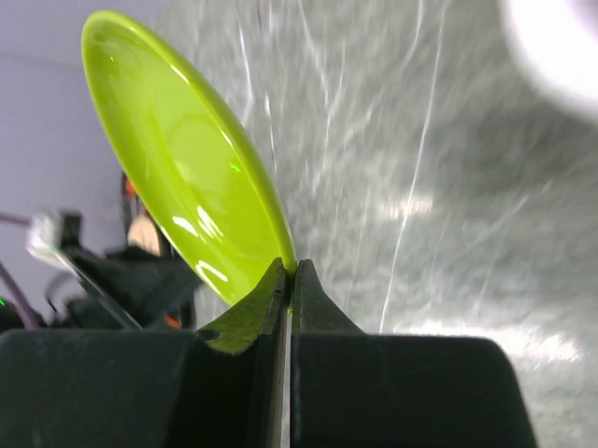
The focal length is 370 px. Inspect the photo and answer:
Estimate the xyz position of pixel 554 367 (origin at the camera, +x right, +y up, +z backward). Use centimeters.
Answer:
(15.5, -9.1, -22.6)

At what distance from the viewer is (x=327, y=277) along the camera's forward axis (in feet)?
1.209

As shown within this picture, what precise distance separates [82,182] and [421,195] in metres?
0.741

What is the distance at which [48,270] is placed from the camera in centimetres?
70.4

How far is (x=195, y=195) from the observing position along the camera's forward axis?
209mm

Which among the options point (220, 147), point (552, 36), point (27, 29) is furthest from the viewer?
point (27, 29)

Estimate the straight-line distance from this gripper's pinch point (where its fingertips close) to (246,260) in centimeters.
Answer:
5.5

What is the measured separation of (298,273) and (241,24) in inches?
17.49

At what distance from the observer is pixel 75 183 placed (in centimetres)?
75.8

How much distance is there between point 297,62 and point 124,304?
0.968 feet

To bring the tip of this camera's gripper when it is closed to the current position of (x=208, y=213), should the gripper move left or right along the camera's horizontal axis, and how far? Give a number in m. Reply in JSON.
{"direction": "left", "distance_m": 0.050}

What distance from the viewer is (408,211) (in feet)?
0.980

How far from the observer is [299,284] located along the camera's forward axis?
0.111 metres

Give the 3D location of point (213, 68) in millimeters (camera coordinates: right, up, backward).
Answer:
(-133, 220, -523)

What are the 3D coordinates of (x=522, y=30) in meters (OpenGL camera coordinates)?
(0.139, 0.123, -0.232)

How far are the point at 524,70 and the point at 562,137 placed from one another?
5.0 centimetres

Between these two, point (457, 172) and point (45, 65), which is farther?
point (45, 65)

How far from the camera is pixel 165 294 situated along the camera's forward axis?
0.330 meters

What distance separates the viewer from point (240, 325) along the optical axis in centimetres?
8.1

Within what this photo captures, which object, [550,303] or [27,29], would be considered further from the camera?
[27,29]

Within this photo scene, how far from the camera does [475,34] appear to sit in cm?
25.4

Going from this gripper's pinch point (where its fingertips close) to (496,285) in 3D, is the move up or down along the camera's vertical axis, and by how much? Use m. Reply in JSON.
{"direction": "down", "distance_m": 0.025}

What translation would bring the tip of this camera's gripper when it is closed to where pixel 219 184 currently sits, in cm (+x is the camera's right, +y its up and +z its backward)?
(-3.8, 3.7, -3.4)

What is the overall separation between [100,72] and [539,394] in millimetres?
314

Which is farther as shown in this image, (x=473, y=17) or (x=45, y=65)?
(x=45, y=65)

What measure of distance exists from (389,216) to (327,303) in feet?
0.749

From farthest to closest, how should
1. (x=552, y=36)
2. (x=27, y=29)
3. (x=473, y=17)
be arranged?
(x=27, y=29)
(x=473, y=17)
(x=552, y=36)
